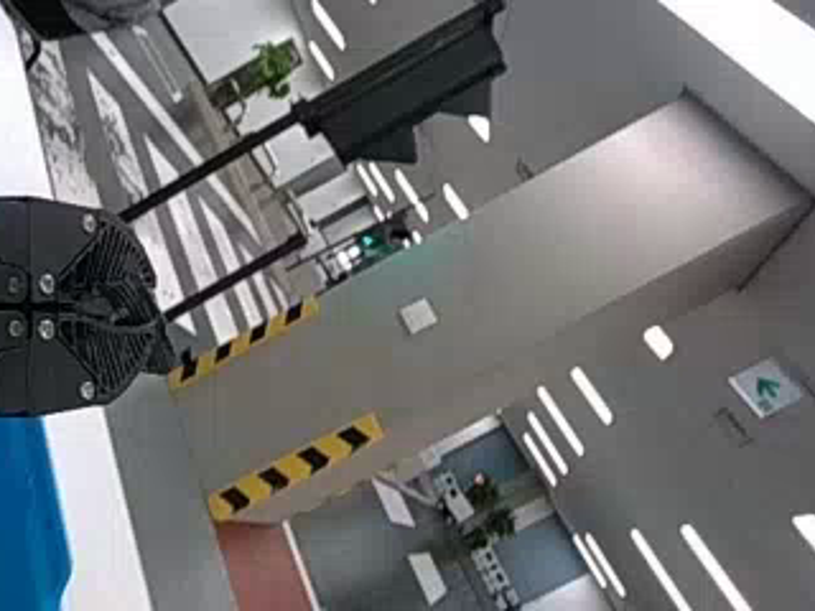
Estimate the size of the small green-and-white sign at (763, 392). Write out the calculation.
True size ≈ 24.5 cm
Edge pixels: (750, 406), (784, 371)
Apparent size = sqrt((784 - 750)^2 + (406 - 371)^2) = 49 px
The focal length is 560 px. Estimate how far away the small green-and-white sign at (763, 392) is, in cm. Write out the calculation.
Distance = focal length * true size / apparent size = 560 * 24.5 / 49 = 280.0 cm
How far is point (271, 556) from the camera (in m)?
2.867
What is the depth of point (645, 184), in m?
2.306
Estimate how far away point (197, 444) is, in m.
2.448
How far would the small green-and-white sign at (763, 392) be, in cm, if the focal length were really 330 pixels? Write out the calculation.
Distance = focal length * true size / apparent size = 330 * 24.5 / 49 = 165.0 cm
